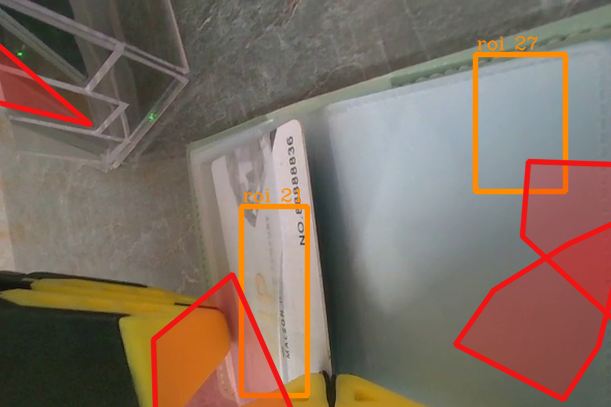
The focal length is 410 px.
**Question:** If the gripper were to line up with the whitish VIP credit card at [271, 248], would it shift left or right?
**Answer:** Left.

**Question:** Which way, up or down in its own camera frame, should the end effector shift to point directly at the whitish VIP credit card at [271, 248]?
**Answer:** Up.

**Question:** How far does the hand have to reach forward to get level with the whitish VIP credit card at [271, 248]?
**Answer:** About 0.028 m.

